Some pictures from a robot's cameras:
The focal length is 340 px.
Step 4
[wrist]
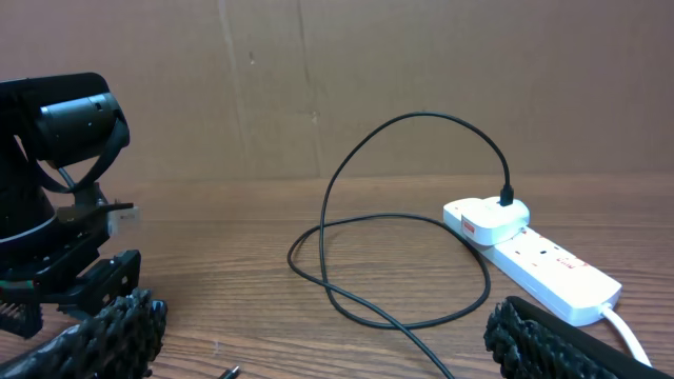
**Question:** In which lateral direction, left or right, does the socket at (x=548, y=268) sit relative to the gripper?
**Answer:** right

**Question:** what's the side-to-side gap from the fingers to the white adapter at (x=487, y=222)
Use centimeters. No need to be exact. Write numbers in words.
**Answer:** right by sixteen centimetres

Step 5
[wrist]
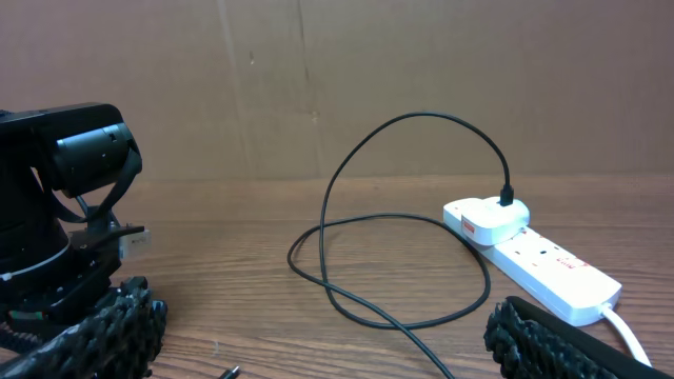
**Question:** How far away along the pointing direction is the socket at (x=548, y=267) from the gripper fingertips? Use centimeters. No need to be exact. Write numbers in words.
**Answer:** twenty centimetres

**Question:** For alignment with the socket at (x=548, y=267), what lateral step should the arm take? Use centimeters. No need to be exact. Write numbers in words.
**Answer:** right by twenty-one centimetres

